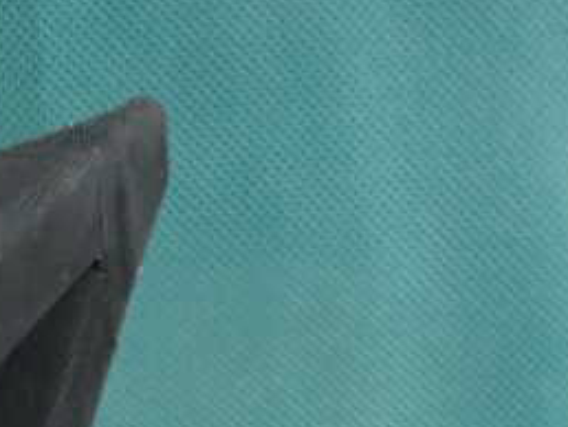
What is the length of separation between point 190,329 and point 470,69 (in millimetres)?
59

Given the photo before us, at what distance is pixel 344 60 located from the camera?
212 millimetres

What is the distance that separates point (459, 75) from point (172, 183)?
47 millimetres

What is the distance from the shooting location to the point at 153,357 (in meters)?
0.224

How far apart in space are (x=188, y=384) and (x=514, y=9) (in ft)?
0.254

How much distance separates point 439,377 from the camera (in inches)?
8.78

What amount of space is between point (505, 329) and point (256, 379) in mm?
40

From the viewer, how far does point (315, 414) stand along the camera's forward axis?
225mm

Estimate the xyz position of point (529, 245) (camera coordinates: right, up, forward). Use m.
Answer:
(0.038, -0.005, 0.218)

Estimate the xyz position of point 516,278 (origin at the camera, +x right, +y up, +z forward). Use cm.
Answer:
(3.6, -1.0, 21.9)

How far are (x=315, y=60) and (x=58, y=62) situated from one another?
39 millimetres

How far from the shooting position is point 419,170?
0.708 feet

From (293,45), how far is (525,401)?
6.7cm

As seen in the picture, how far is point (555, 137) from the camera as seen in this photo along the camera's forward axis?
214mm

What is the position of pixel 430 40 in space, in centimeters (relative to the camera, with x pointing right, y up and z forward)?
(2.2, 2.6, 21.1)

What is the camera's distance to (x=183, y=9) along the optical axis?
0.694 feet

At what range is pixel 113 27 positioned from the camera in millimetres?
213

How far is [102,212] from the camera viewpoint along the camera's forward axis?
15.9 centimetres
